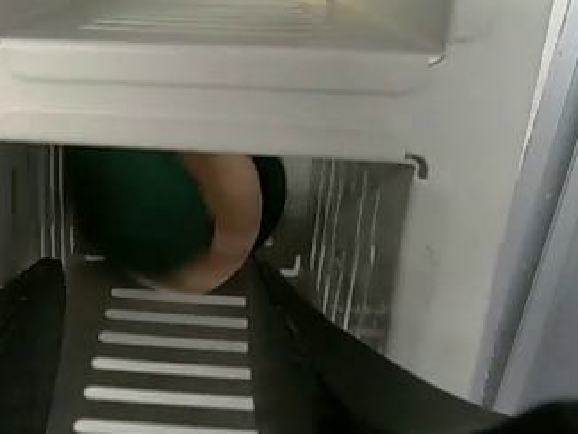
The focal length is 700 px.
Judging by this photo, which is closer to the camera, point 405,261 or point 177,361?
point 405,261

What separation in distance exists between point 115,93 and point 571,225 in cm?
23.6

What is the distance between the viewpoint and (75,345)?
0.187 m

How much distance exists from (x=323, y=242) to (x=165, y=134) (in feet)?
0.322

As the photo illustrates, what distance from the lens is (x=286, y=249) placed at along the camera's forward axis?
243 millimetres

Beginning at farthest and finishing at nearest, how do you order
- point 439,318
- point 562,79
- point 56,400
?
point 562,79 → point 56,400 → point 439,318

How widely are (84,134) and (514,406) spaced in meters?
0.267

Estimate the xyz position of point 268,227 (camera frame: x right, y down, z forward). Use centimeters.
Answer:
(-0.7, 0.3, 23.2)

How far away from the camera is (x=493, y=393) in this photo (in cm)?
32.0

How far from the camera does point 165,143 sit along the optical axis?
0.377 ft

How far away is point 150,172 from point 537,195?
16.3 centimetres

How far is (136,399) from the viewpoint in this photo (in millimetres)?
170

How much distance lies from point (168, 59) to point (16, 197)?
5.0 centimetres

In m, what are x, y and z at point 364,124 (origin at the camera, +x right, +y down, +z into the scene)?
(0.012, -0.015, 0.118)

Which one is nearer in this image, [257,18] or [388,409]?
[388,409]

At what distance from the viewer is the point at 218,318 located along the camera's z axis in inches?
8.34

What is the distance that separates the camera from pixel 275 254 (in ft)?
0.798

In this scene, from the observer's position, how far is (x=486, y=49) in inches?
4.53

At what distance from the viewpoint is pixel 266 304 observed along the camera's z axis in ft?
0.398

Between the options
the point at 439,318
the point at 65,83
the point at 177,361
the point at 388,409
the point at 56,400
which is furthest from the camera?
the point at 177,361

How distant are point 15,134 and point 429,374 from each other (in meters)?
0.087

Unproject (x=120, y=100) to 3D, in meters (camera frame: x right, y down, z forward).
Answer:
(-0.028, -0.019, 0.112)
